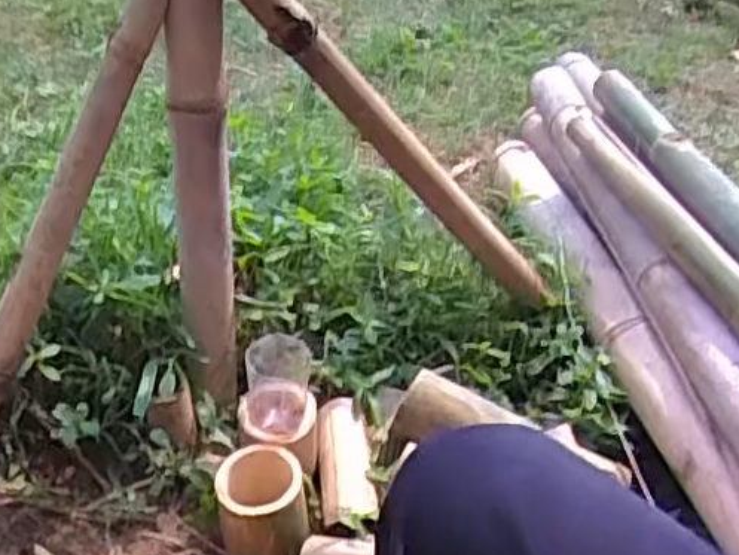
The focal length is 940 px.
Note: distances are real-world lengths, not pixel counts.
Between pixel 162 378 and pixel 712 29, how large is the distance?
1376mm

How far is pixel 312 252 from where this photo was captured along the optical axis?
113.8 cm

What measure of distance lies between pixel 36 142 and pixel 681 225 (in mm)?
865

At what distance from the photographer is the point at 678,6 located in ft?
6.241

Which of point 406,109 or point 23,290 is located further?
point 406,109

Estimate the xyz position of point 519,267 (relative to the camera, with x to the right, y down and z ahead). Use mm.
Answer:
(174, -12, 1090)

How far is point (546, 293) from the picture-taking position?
1.082 meters

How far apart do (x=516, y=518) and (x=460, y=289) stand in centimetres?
66.7

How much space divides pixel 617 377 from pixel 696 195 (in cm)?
23.1

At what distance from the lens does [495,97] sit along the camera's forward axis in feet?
5.426

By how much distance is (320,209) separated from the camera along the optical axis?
3.868ft

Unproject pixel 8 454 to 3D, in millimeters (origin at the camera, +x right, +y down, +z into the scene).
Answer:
(-366, 179, 955)

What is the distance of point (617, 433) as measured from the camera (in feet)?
3.248

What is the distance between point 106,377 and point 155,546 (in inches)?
7.44

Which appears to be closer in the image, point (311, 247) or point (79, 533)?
point (79, 533)

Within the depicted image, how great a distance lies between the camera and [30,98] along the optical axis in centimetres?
147.9

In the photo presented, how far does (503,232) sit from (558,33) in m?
0.884

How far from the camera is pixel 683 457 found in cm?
91.4

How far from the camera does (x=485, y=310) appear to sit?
3.621 feet

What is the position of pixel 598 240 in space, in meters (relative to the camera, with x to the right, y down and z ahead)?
(0.274, -0.045, 1.124)

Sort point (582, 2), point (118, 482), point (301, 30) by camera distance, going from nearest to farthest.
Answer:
point (301, 30)
point (118, 482)
point (582, 2)

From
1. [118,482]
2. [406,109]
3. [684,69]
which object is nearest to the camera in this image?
[118,482]
